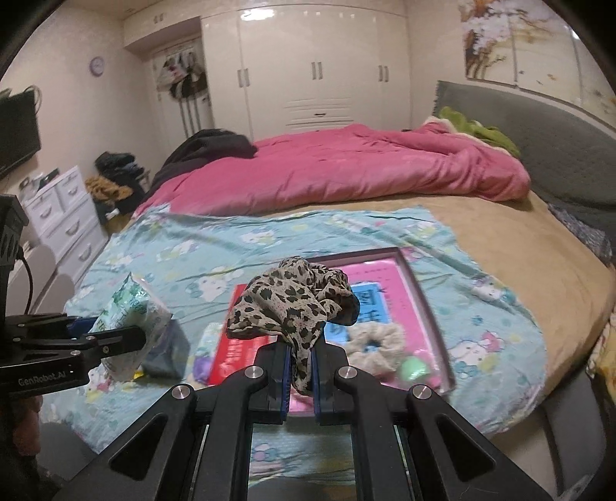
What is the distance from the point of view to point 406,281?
41.0 cm

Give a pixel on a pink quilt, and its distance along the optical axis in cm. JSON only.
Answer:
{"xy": [366, 169], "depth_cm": 70.9}

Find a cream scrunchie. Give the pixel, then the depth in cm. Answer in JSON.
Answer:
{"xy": [375, 342], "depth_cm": 31.8}

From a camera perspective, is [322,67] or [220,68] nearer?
[220,68]

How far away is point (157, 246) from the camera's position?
602mm

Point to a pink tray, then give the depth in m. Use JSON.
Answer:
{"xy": [423, 308], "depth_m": 0.345}

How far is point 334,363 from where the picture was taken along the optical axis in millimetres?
89

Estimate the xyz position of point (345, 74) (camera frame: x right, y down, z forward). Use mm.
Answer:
(474, -2122, 2013)

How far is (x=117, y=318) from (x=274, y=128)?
2724 millimetres

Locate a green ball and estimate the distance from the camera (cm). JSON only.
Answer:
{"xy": [414, 365], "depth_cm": 25.1}

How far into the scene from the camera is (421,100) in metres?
2.080

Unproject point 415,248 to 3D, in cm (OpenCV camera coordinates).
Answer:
(25.7, -3.6, 50.0)

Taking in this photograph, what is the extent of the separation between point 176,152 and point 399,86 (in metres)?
2.617

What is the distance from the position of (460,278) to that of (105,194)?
1969 mm

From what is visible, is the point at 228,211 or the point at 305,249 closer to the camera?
the point at 305,249

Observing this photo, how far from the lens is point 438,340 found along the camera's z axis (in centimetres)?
28.8

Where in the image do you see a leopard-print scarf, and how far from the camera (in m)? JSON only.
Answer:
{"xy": [296, 304], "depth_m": 0.120}

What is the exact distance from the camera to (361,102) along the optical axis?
2.252 meters

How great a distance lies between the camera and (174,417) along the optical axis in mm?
51

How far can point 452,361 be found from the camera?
0.958 ft

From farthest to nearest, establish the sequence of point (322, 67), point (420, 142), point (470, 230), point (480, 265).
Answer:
point (322, 67) > point (420, 142) > point (470, 230) > point (480, 265)

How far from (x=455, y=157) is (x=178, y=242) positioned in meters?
1.030
